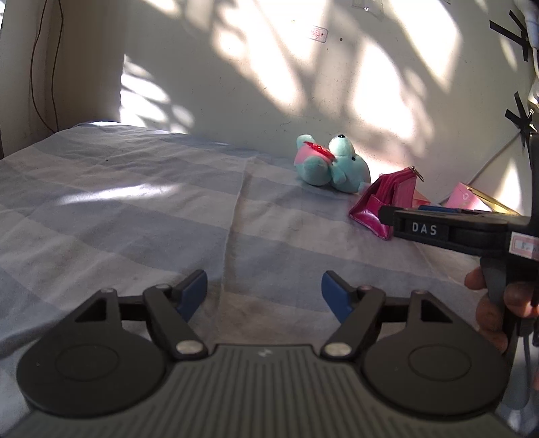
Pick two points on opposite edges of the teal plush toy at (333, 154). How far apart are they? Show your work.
True size ≈ 6.3 cm
Opposite edges: (330, 184), (336, 136)
Size in pixels = √((336 - 330)² + (184 - 136)²) = 48 px
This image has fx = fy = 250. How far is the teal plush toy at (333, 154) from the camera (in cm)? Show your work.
Depth = focal length · true size / size in pixels = 250 · 6.3 / 48 = 32.8 cm
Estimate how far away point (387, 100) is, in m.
0.346
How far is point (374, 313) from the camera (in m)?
0.078
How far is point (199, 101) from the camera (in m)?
0.386
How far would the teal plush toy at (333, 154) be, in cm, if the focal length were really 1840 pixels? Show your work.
Depth = focal length · true size / size in pixels = 1840 · 6.3 / 48 = 241.5 cm
